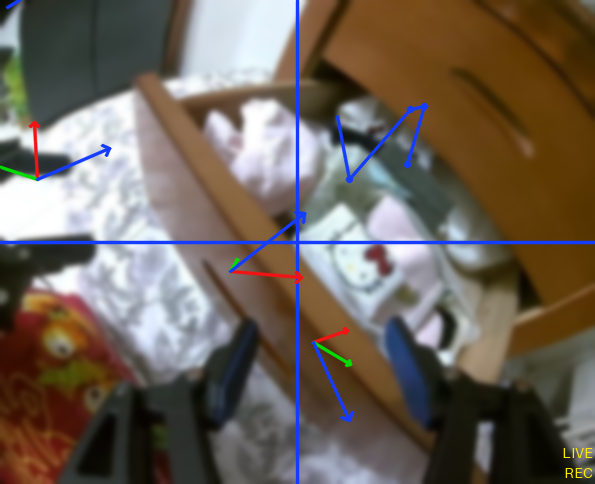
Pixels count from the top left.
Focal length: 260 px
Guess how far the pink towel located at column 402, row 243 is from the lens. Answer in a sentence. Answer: From the lens, the pink towel located at column 402, row 243 is about 18.1 cm away.
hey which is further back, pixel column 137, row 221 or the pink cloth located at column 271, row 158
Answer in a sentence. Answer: Ranking pixel column 137, row 221 and the pink cloth located at column 271, row 158 by depth, the farther comes out as pixel column 137, row 221.
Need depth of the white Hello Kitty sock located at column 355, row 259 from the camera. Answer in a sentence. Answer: The distance between the lens and the white Hello Kitty sock located at column 355, row 259 is 15.9 cm.
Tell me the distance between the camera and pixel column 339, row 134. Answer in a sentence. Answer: From where the picture was taken, pixel column 339, row 134 is about 25.4 cm away.
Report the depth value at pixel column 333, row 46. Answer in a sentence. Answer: The camera is separated from pixel column 333, row 46 by 22.4 cm.
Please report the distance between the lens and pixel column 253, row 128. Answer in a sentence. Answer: The distance from the camera to pixel column 253, row 128 comes out to 16.1 cm.
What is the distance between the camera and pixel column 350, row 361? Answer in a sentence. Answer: In this image, the depth of pixel column 350, row 361 is roughly 9.3 cm.
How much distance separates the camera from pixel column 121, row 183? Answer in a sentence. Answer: In this image, the depth of pixel column 121, row 183 is roughly 37.6 cm.
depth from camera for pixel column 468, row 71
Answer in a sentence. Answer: The depth of pixel column 468, row 71 is 14.7 cm.
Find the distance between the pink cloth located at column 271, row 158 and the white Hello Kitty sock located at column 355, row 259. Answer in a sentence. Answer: As the crow flies, the pink cloth located at column 271, row 158 to the white Hello Kitty sock located at column 355, row 259 is 8.1 cm.
